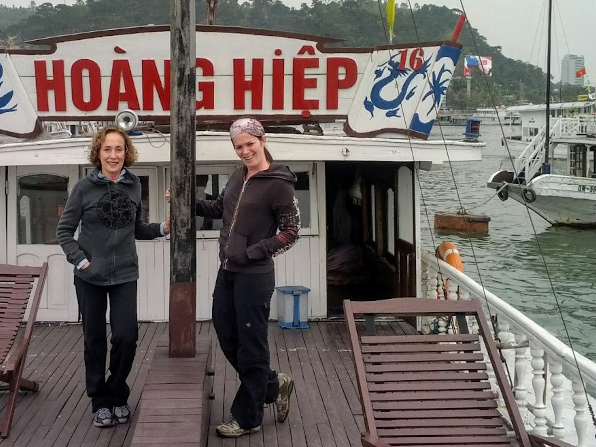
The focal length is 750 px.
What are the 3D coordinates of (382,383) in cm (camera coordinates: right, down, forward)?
(43, 82, 402)

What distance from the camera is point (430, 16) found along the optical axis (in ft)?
170

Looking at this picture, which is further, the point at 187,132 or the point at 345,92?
the point at 345,92

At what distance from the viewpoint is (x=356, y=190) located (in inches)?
391

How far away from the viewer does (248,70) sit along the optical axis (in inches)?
265

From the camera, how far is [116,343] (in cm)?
462

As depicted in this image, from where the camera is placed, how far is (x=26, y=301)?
5098 millimetres

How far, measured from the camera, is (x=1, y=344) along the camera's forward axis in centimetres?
483

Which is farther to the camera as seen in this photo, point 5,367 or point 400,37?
point 400,37

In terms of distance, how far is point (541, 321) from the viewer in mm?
16393

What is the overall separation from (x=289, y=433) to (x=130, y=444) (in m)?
1.00

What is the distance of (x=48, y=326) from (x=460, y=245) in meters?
20.7

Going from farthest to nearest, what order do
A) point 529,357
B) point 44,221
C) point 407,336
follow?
point 44,221
point 529,357
point 407,336

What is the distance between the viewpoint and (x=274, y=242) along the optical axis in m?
4.19

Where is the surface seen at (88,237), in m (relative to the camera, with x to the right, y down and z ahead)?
(-1.31, 0.09, 4.59)

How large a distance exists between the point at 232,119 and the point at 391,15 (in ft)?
8.65

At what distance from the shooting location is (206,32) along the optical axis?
657 cm

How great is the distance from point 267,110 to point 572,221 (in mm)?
25984

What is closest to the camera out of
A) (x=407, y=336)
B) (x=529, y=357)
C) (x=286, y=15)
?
(x=407, y=336)

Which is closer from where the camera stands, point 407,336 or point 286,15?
point 407,336

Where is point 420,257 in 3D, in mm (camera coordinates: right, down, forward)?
(1231, 337, 7859)

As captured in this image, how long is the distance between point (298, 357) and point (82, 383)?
177 centimetres

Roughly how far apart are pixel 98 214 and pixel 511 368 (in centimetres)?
363
